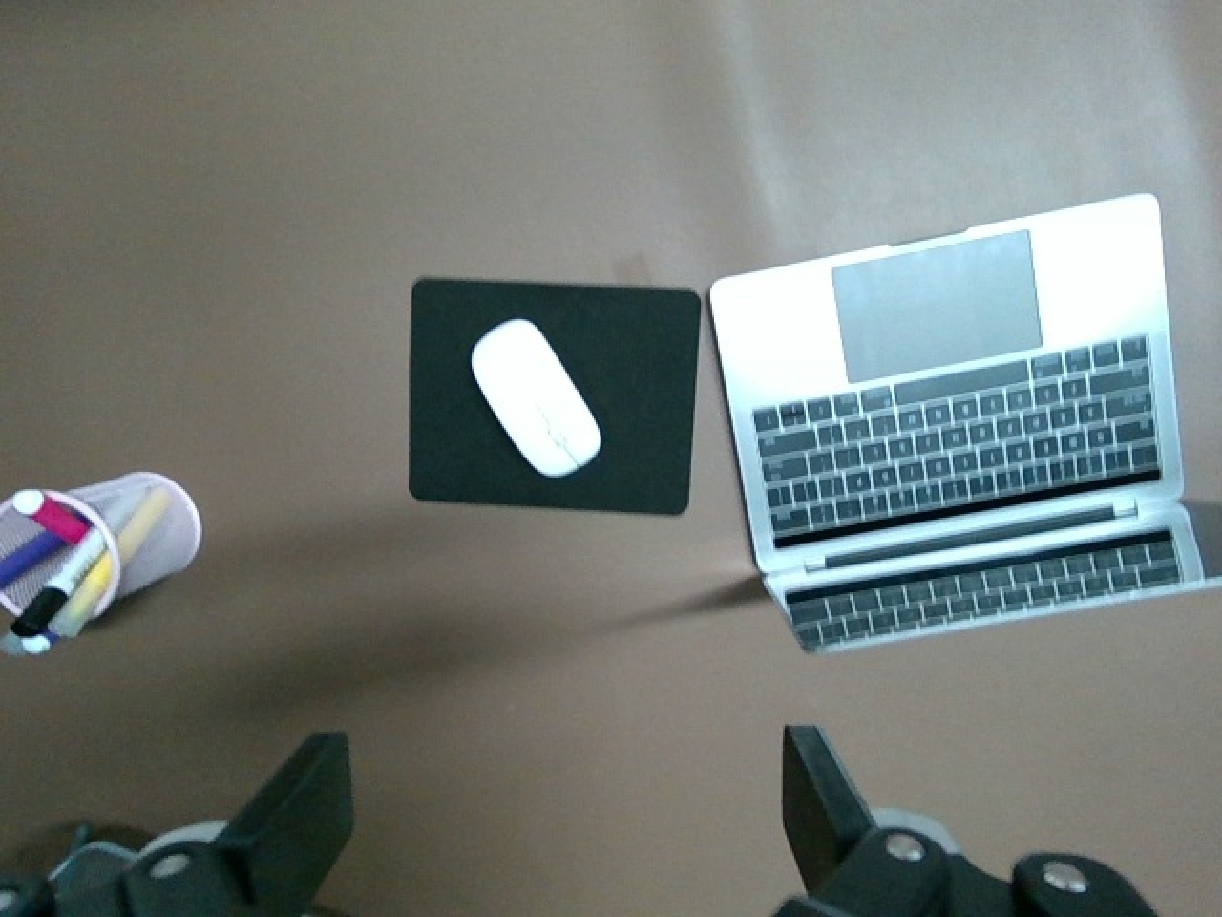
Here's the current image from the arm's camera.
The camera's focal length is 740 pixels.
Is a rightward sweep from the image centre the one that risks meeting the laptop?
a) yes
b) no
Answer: a
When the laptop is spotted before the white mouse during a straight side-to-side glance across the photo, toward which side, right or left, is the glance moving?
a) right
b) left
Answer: b
